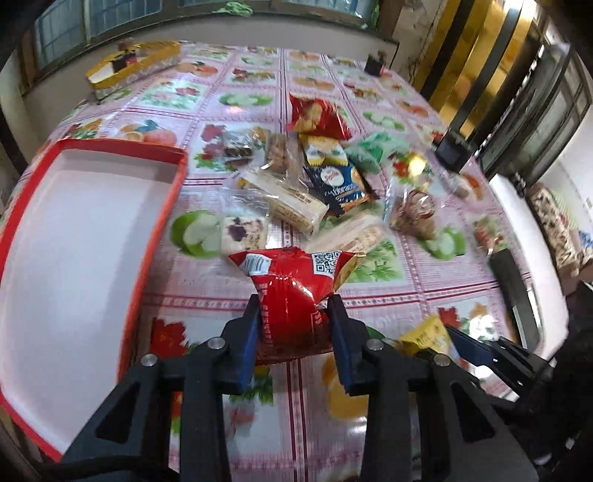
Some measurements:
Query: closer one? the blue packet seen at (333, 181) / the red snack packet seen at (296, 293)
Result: the red snack packet
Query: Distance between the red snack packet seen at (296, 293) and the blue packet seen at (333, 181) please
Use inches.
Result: 5.6 in
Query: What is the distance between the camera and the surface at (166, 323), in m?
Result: 0.139 m
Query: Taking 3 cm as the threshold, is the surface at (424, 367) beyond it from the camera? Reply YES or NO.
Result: YES
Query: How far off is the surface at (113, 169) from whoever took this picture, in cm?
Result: 17.1 cm
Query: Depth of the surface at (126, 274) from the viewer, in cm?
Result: 13.7 cm
